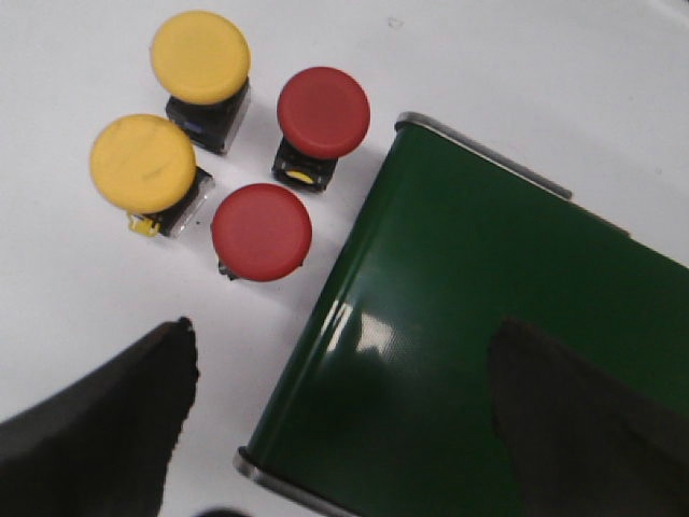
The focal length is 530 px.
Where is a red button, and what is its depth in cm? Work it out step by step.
Pixel: (324, 113)
Opposite edges: (278, 113), (369, 113)
Apparent size = 369 - 278 = 91 px
Actual size ~ 3.7 cm
Distance = focal length * actual size / apparent size = 530 * 3.7 / 91 = 21.5 cm
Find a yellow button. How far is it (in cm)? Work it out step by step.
Pixel: (199, 51)
Opposite edges: (151, 57), (250, 57)
Apparent size = 250 - 151 = 99 px
Actual size ~ 3.8 cm
Distance = focal length * actual size / apparent size = 530 * 3.8 / 99 = 20.3 cm
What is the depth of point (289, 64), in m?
0.292
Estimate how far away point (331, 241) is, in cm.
28.1
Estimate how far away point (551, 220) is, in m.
0.231
